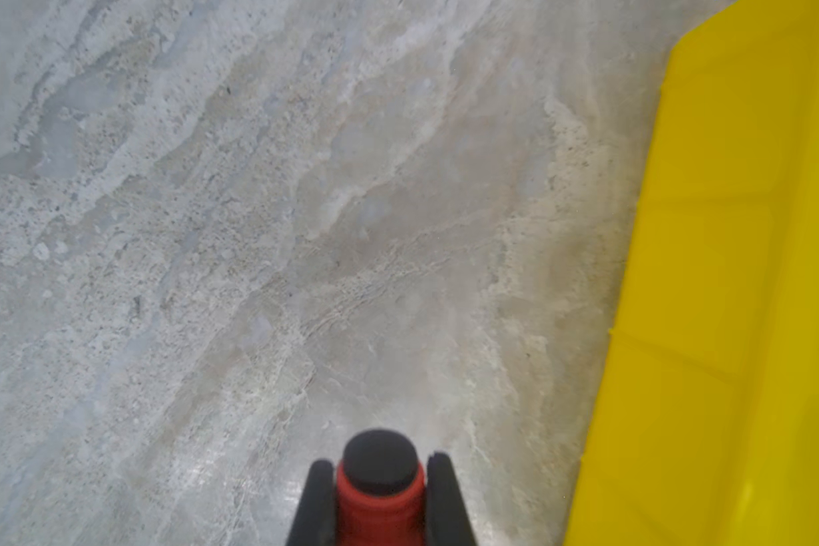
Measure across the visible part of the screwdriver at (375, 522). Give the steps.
True size ≈ 1.5 cm
Opposite edges: (336, 522), (425, 522)
Size in pixels = 425 − 336 = 89 px
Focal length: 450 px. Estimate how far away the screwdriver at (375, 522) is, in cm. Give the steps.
Distance from the camera = focal length × true size / size in pixels = 450 × 1.5 / 89 = 7.6 cm
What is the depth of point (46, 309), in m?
0.169
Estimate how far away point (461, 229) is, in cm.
17.3
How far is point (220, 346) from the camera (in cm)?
17.1
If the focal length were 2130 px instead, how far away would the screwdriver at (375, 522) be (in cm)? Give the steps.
Distance from the camera = focal length × true size / size in pixels = 2130 × 1.5 / 89 = 35.9 cm
